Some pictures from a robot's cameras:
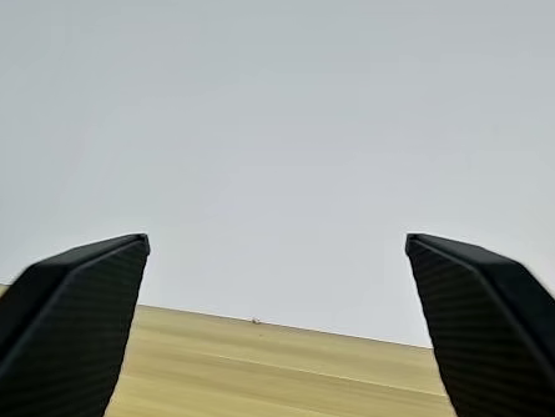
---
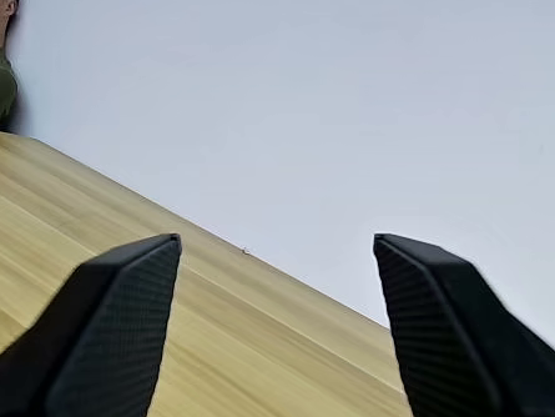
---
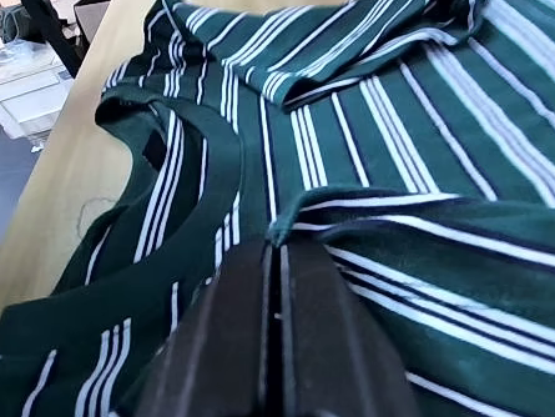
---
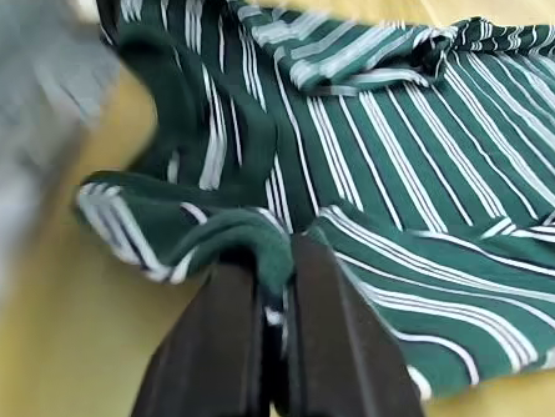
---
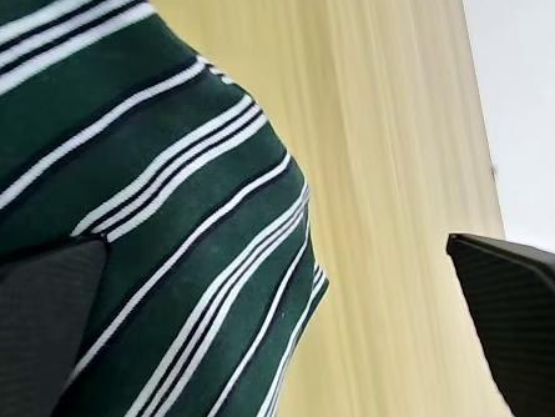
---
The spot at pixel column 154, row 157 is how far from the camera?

4.3 inches.

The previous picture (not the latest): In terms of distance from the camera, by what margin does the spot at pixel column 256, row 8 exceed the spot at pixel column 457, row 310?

4.8 inches.

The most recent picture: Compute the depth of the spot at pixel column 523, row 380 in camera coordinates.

2.7 inches.

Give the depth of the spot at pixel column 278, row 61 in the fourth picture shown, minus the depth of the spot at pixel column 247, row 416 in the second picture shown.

-4.5 inches.

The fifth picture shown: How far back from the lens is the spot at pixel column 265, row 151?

5.9 inches.

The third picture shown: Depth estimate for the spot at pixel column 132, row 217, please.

5.8 inches.

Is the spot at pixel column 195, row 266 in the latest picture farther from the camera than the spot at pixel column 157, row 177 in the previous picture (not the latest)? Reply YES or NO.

NO.

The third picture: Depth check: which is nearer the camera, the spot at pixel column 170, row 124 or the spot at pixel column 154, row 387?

The spot at pixel column 154, row 387.

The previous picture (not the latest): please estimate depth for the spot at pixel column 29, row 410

4.6 inches.

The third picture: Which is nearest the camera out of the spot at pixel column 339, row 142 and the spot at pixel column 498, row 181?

The spot at pixel column 498, row 181.

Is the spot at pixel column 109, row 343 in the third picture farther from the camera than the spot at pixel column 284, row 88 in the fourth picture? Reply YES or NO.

NO.

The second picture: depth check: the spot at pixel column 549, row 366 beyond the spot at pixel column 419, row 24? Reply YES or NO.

NO.

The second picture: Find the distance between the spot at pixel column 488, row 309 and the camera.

2.5 inches.

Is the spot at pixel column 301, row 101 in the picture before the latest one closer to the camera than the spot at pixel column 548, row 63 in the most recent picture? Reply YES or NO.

YES.

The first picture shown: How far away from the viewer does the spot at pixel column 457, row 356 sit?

3.0 inches.

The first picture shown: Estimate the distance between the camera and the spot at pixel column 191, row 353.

21.4 inches.

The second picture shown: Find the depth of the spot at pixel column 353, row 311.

28.9 inches.

